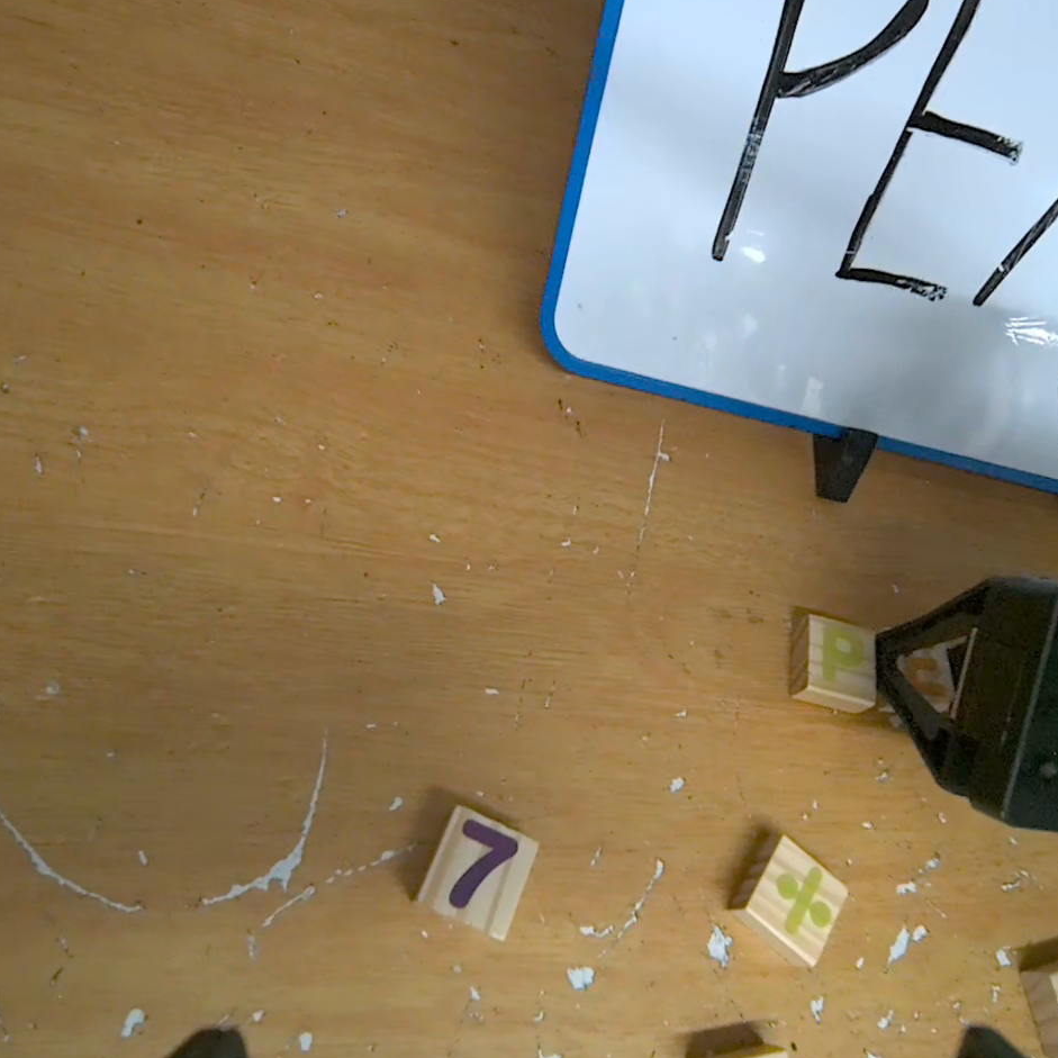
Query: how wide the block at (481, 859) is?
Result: The span of the block at (481, 859) from edge to edge is 1 inch.
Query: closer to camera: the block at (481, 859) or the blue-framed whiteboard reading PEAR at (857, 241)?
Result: Weighing the block at (481, 859) against the blue-framed whiteboard reading PEAR at (857, 241) for camera distance, the nearer is the block.
